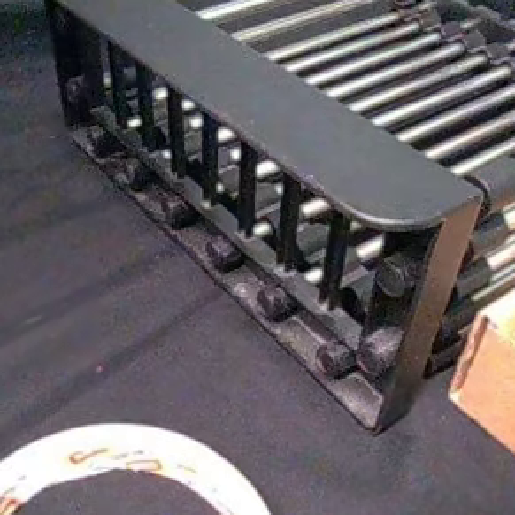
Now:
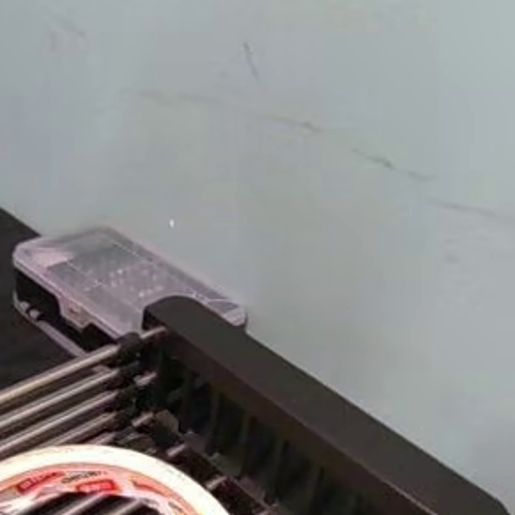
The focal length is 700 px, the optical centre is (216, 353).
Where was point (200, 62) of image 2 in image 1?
out of view
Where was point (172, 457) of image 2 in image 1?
[463, 30]
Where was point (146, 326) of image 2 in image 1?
out of view
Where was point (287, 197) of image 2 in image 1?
out of view
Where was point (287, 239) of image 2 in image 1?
out of view
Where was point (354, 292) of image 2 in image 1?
out of view
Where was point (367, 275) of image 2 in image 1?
out of view
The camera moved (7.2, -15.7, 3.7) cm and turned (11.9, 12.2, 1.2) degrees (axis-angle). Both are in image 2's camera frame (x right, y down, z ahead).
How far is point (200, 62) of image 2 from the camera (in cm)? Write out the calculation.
Same point in image 1: out of view, so can't triangulate
Depth ≈ 43.7 cm
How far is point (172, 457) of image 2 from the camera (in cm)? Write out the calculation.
Same point in image 1: (463, 30)
Lens distortion: small
Without the rotation = (463, 30) rotated by (-11.9, -12.2, -1.2) degrees = (289, 201)
Shift in y = 201 - 457 = -256 px
Pixels from centre = 201 - 353 = -152 px
Depth = (focal length · move down - pixels from centre · move ahead) / shift = (700 · (-15.7) - (-152) · 3.7) / (-256) = (-10990 - (-562.4)) / (-256) = -10427.6 / (-256) = 40.7 cm
